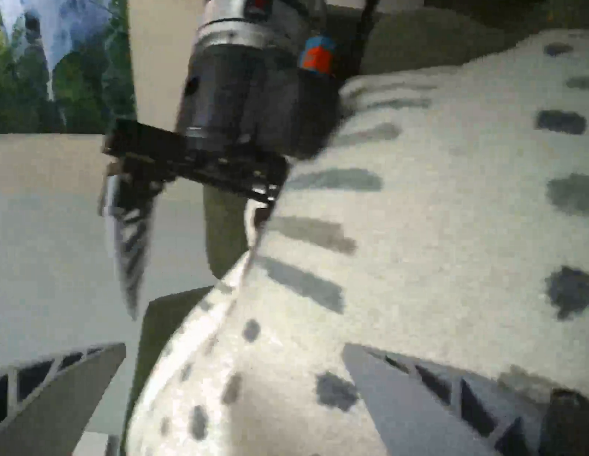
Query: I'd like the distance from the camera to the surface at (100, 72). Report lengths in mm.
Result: 1363 millimetres
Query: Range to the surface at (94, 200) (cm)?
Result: 168.3 centimetres
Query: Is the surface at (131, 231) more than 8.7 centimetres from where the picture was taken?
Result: yes
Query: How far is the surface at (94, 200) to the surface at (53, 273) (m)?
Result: 0.517 metres
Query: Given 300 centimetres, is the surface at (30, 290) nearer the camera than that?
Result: yes
